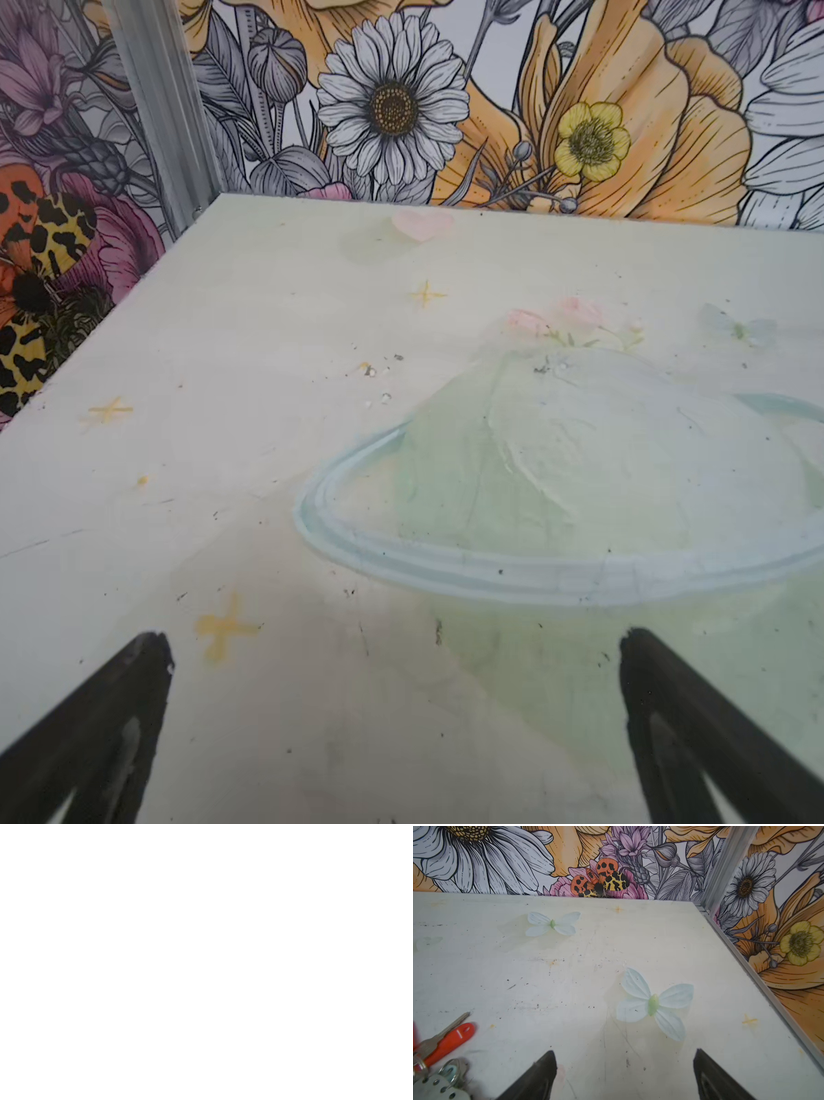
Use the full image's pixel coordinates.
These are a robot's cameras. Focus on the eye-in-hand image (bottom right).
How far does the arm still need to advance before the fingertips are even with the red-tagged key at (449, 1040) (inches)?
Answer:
2.0
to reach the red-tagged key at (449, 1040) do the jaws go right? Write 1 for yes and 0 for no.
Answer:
0
